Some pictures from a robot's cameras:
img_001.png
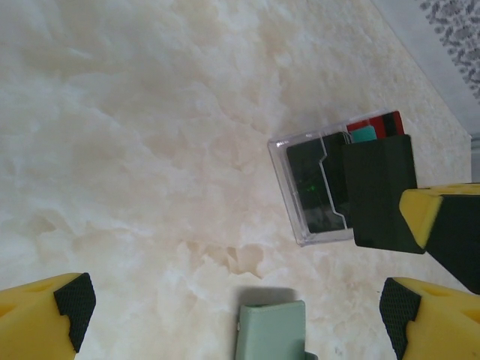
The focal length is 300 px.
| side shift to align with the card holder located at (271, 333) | Right 0.028 meters. |
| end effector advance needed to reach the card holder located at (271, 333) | 0.086 meters. |
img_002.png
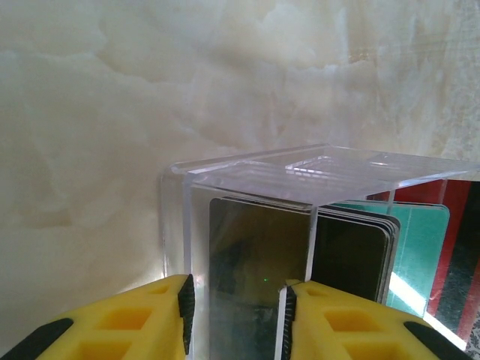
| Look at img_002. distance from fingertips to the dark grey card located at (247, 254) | 0.012 meters. |
